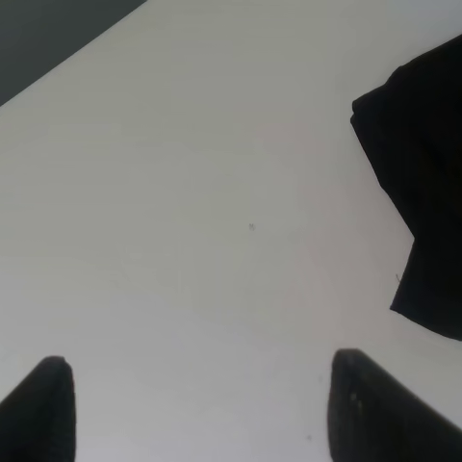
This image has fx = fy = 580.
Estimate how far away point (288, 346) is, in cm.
34.8
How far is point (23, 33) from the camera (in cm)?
52.5
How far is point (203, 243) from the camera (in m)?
0.373
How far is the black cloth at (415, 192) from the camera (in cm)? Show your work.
True span ≈ 16.0 cm
Endpoints: (415, 59), (415, 320)
Apparent span = 320 - 59 = 261 px
Distance = focal length * true span / apparent span = 580 * 16.0 / 261 = 35.6 cm
